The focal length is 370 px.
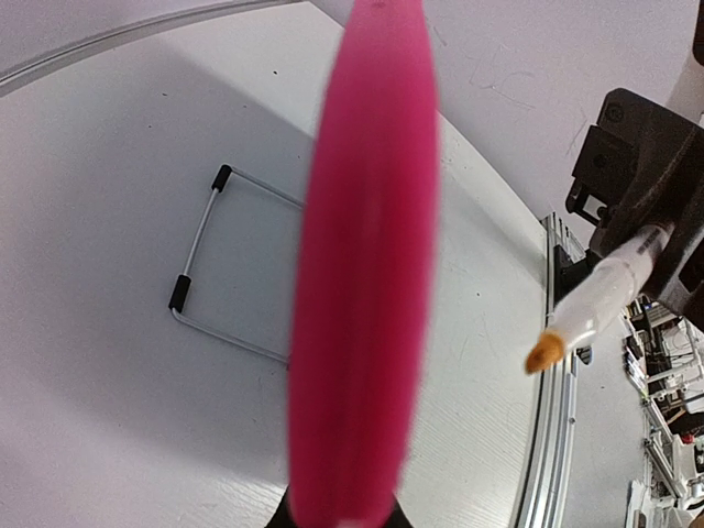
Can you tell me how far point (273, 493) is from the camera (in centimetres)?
23.0

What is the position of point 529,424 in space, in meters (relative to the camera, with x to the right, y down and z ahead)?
(0.246, 0.220, 0.419)

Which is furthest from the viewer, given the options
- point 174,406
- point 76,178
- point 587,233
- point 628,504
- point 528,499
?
point 587,233

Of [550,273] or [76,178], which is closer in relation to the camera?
[76,178]

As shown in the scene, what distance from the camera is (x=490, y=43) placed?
591mm

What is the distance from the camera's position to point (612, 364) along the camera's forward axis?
648 mm

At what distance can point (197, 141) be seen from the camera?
13.31 inches

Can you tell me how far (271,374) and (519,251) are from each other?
1.658 ft

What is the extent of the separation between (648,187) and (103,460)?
0.966 feet

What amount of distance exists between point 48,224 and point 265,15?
0.496 metres

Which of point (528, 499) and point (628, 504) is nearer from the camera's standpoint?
point (528, 499)

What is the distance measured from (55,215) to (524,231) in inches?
28.10

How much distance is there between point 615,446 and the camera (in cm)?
52.2

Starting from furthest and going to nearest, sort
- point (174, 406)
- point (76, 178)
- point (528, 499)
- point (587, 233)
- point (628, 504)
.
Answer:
point (587, 233) > point (628, 504) > point (528, 499) > point (76, 178) > point (174, 406)

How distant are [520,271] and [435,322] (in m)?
0.267

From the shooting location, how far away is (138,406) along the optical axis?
211 millimetres

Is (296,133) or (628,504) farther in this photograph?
(628,504)

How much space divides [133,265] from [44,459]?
0.509 feet

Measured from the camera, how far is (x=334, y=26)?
0.644m

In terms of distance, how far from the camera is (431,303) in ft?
1.361

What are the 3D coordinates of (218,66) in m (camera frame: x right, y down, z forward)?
(-0.154, -0.236, 0.406)

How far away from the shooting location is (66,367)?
0.193 m

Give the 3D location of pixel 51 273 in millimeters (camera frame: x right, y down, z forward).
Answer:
(-208, 11, 212)
